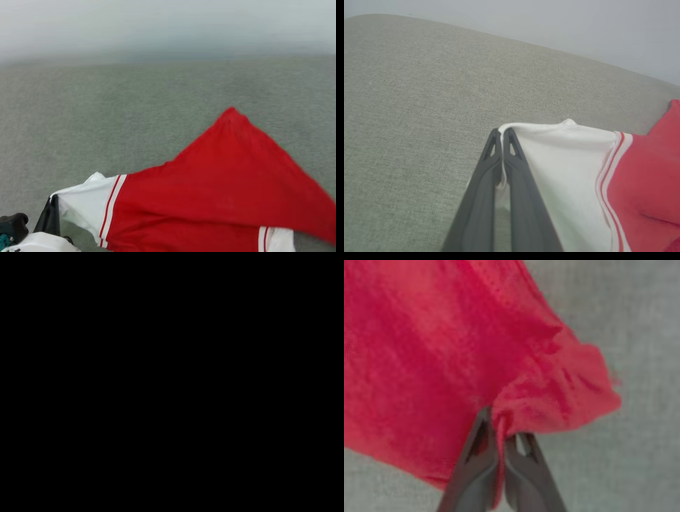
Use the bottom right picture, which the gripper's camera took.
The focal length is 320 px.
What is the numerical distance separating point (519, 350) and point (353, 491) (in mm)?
97

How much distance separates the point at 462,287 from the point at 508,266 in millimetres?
16

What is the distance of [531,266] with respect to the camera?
10.7 centimetres

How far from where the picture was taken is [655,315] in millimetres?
112

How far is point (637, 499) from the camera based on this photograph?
0.427ft

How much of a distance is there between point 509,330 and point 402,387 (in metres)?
0.044

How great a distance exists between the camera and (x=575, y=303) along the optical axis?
111mm

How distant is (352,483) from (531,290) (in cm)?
11.0

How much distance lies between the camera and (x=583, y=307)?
0.366 ft

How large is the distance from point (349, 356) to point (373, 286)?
26mm

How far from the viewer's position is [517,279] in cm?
10.6

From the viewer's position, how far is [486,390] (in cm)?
11.3

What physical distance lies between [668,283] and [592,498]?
0.282ft

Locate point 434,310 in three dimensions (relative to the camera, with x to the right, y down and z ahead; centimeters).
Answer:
(-2.7, -2.6, 10.8)

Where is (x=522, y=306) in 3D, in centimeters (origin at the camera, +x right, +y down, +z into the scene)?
(0.3, -2.6, 10.7)

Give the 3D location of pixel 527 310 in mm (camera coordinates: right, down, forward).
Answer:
(5, -25, 106)

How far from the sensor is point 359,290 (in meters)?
0.108

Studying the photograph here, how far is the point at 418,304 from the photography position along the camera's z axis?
0.108 meters
